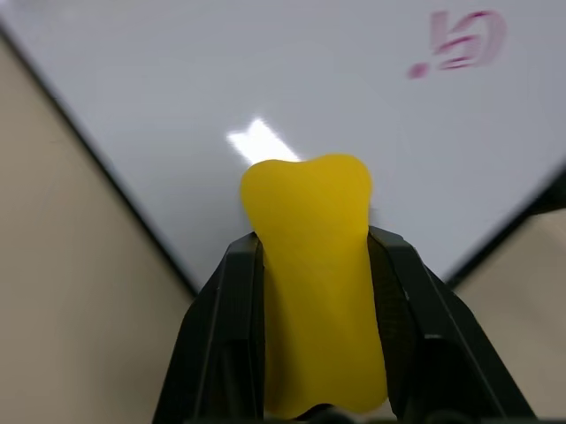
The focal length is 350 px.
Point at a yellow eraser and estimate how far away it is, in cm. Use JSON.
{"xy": [307, 208], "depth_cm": 9.3}
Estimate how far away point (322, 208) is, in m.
0.093
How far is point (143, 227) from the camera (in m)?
0.121
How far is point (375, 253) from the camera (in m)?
0.086
